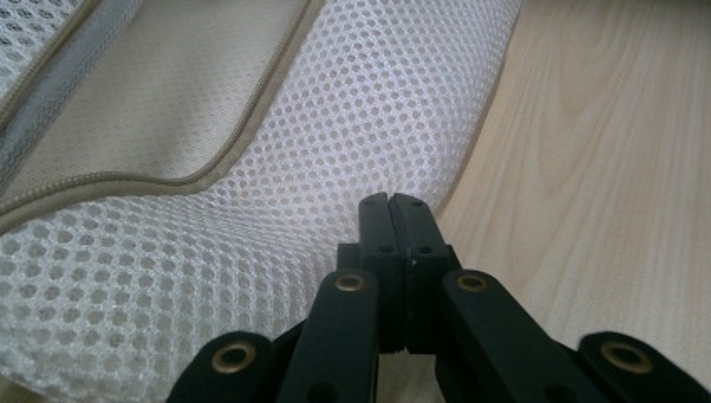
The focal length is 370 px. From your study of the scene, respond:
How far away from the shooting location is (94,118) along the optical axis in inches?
4.59

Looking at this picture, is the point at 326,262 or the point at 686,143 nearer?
the point at 326,262

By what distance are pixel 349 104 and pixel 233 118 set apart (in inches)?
1.63

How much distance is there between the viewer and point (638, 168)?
0.138 meters

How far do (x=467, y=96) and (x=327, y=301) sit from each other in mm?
106

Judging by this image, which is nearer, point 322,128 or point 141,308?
point 141,308

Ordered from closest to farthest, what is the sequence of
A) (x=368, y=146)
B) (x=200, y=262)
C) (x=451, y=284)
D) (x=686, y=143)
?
1. (x=451, y=284)
2. (x=200, y=262)
3. (x=368, y=146)
4. (x=686, y=143)

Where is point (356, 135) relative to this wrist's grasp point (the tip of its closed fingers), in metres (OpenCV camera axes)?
(-0.009, -0.029, 0.006)

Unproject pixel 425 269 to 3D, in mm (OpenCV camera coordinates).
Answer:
(14, 14, 73)

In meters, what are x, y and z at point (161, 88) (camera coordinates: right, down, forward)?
(-0.076, -0.044, 0.141)

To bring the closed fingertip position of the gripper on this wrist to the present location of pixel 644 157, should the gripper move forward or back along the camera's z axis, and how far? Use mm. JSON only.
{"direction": "forward", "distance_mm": 27}

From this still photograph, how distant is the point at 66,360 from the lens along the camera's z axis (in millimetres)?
75

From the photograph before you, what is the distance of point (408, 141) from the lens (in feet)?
0.384

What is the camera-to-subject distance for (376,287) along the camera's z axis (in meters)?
0.068

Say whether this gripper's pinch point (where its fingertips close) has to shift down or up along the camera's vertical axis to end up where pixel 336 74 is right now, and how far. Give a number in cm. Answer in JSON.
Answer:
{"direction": "up", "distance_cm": 5.4}

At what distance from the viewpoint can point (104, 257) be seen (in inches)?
3.41

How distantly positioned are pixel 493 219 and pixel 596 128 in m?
0.066

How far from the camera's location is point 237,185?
0.111m

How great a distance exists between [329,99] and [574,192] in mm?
94

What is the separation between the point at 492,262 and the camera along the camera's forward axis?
11.5cm

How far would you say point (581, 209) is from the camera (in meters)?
0.127

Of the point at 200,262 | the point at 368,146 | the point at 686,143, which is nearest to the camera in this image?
the point at 200,262

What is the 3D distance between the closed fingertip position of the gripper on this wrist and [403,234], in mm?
33

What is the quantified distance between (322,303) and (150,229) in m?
0.056

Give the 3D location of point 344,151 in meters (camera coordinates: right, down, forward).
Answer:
(-0.004, -0.016, 0.115)

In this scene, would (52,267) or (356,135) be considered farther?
(356,135)

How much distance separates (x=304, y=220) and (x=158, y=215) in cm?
3.9
